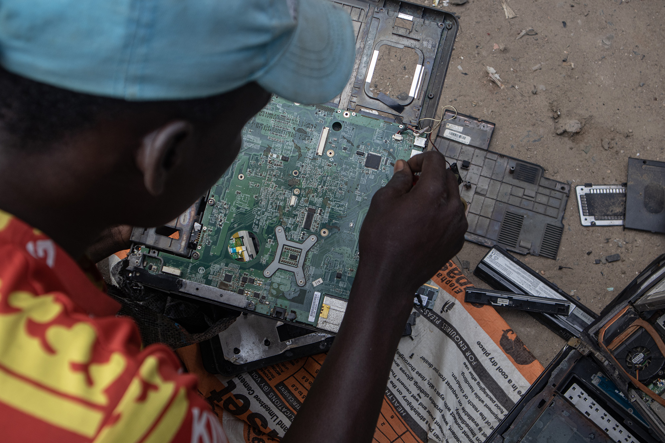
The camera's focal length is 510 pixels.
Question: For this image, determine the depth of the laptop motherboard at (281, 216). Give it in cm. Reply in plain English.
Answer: The camera is 48.3 centimetres from the laptop motherboard at (281, 216).

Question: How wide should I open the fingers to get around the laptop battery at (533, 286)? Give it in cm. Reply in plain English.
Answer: Something like 5.2 centimetres.

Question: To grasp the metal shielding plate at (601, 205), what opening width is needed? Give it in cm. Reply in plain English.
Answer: Around 6.9 centimetres across.

